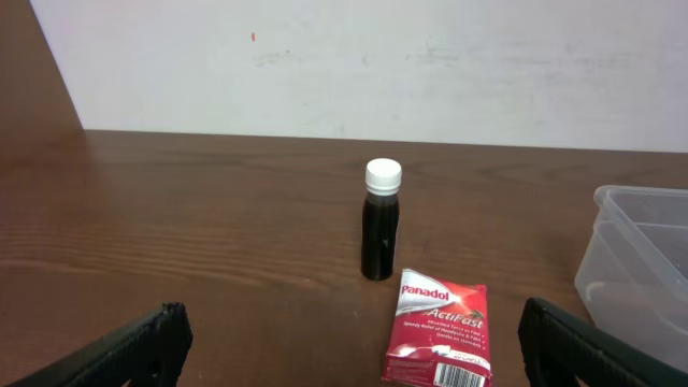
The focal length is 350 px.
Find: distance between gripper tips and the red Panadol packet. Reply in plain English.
16.7 cm.
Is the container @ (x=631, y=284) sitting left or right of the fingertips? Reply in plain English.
Right.
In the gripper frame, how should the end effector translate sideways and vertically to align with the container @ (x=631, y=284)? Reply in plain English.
It's 20.6 cm to the right and 9.6 cm down.
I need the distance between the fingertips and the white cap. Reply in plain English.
I'd put it at 20.1 cm.
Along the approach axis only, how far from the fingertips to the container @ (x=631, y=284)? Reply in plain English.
12.5 cm in the pointing direction.
